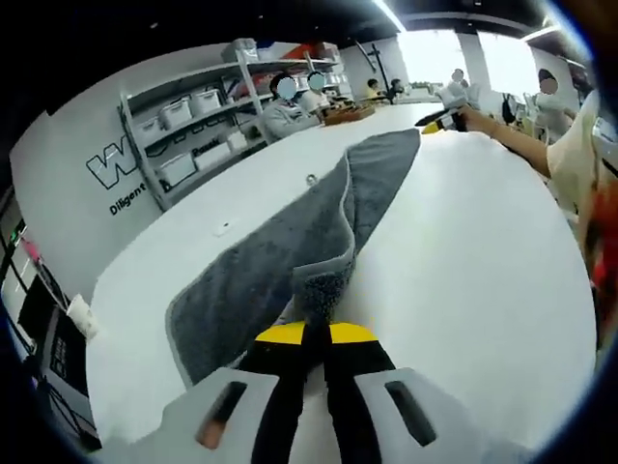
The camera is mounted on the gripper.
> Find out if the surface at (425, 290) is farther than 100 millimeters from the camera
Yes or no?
Yes.
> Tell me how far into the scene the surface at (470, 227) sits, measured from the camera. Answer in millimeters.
Approx. 205 millimeters.
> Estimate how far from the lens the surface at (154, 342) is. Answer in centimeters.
Approx. 19.0 centimeters.
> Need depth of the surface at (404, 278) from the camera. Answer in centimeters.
Approx. 18.6 centimeters.
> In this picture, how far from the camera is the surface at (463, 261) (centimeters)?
Approx. 17.1 centimeters.
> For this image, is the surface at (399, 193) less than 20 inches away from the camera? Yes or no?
Yes.
